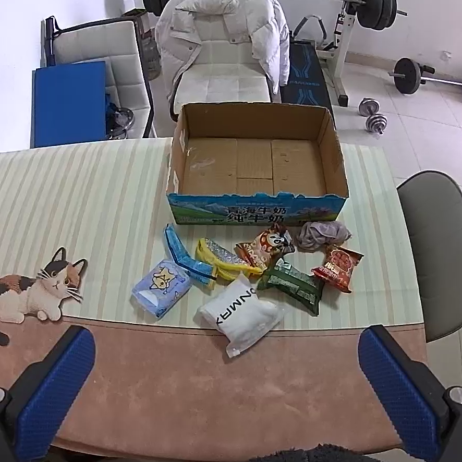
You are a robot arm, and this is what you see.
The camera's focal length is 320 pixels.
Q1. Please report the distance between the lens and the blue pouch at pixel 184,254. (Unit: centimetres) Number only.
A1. 56.5

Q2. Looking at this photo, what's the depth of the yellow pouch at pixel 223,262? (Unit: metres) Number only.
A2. 0.558

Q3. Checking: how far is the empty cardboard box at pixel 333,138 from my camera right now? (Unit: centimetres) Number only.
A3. 63.8

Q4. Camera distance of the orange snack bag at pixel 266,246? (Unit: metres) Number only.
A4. 0.578

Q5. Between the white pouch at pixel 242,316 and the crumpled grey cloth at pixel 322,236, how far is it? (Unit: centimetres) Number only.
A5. 21.2

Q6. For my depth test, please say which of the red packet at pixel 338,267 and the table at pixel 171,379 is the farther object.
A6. red packet

